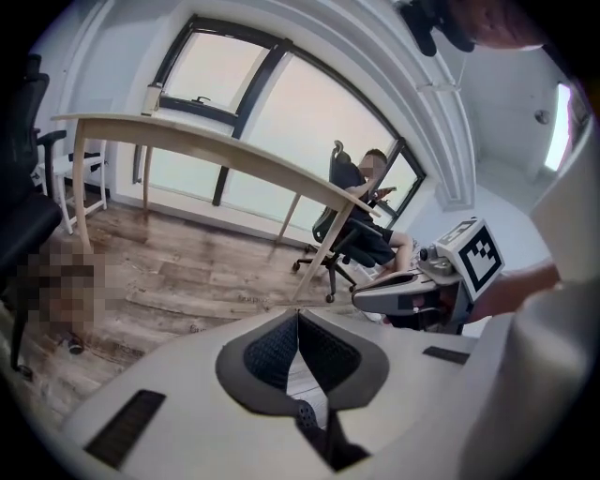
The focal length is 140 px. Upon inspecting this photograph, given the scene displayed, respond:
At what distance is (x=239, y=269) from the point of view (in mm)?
922

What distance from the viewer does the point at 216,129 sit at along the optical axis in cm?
92.6

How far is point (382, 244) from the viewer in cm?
94.0

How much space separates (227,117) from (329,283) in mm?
1721

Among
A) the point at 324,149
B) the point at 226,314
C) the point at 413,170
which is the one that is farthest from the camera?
the point at 413,170

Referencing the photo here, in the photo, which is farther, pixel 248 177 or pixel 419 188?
pixel 419 188

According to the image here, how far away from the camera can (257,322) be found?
8.1cm

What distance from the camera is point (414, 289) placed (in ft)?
0.398

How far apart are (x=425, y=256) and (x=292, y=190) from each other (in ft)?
1.433

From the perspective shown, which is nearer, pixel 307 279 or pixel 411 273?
pixel 411 273

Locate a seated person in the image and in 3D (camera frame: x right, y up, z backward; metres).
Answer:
(367, 220), at (0.548, 0.146, -1.015)

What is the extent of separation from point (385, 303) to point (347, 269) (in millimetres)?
1523

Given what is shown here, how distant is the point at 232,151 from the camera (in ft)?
1.106

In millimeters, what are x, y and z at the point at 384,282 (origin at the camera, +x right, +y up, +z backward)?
(136, -67, -192)

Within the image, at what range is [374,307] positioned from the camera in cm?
14.2

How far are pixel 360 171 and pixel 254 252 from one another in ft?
3.719

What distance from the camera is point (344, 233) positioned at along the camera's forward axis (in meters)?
1.009

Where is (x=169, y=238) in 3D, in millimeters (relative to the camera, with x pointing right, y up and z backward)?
(-905, 7, -797)
